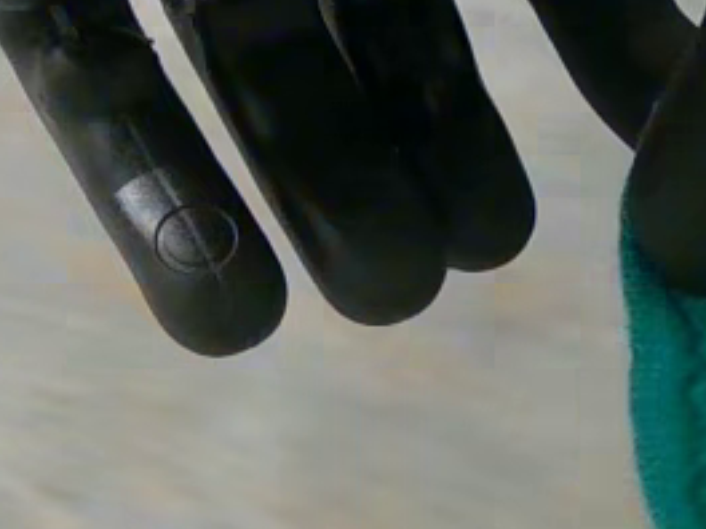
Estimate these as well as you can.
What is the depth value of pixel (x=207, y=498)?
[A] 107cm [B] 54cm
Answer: B
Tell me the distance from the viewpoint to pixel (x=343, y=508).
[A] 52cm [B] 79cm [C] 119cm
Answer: A
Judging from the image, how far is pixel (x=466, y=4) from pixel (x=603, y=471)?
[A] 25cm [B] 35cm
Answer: A
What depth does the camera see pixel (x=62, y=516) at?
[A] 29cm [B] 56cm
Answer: B
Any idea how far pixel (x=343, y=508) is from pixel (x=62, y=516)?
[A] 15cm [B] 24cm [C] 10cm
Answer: A
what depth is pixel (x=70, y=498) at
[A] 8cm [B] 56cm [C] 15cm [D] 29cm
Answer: B
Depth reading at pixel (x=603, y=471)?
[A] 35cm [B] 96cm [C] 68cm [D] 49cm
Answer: D
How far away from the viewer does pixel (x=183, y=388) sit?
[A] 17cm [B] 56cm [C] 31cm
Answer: B
